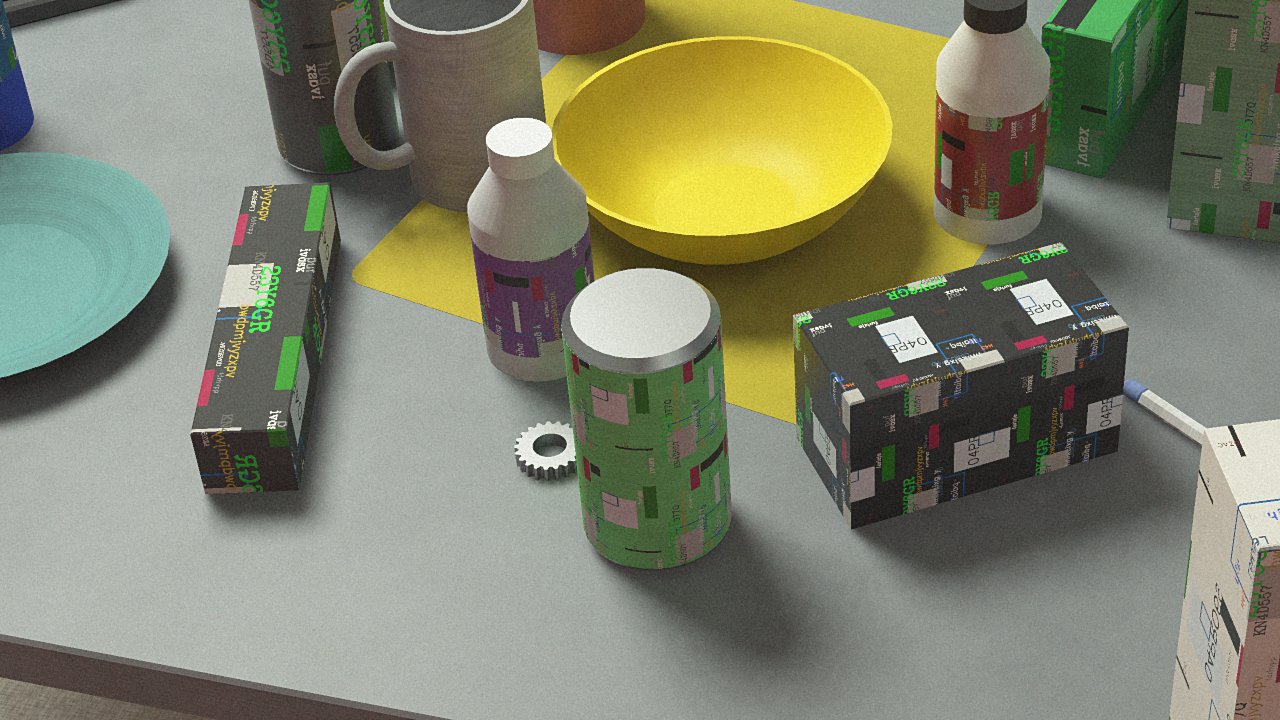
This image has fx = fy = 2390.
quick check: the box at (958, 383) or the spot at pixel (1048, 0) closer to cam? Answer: the box at (958, 383)
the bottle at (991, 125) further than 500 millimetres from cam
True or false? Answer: true
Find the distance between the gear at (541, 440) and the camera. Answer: 1105 millimetres
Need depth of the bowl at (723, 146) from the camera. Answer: 1266 millimetres
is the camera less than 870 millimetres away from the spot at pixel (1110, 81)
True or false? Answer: false
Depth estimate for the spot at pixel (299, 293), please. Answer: 1144 millimetres
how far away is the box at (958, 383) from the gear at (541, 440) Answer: 202 millimetres
